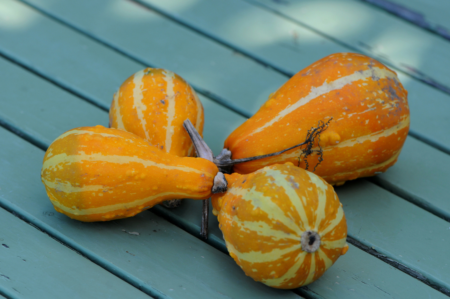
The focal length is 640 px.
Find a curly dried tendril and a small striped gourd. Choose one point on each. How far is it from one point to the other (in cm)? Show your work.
Curly dried tendril: at (311, 143), depth ≈ 40.9 cm
Small striped gourd: at (348, 128), depth ≈ 41.0 cm
Gap across the image ≈ 2.6 cm
Depth gap = 41.0 - 40.9 = 0.1 cm
Straight-line distance = sqrt(gap across the image^2 + depth gap^2) = sqrt(2.6^2 + 0.1^2) = 2.6 cm
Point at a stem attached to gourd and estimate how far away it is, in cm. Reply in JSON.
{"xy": [229, 162], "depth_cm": 42.2}
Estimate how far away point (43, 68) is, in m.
0.541
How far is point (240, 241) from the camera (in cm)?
36.5
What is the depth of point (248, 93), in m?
0.549
